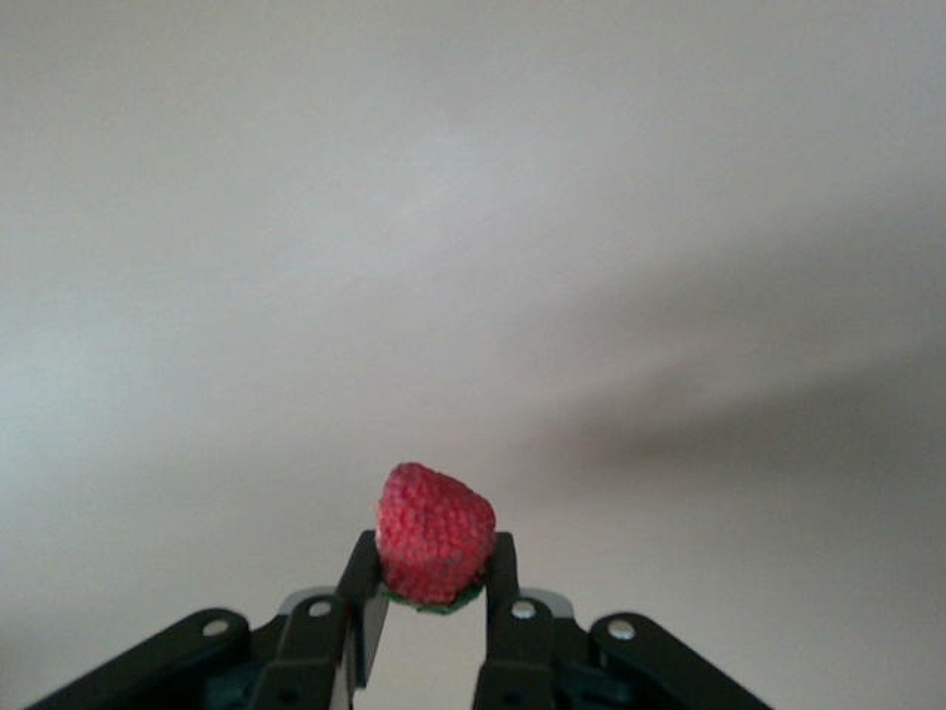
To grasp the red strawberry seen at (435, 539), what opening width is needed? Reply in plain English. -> Looks like 3.0 centimetres.
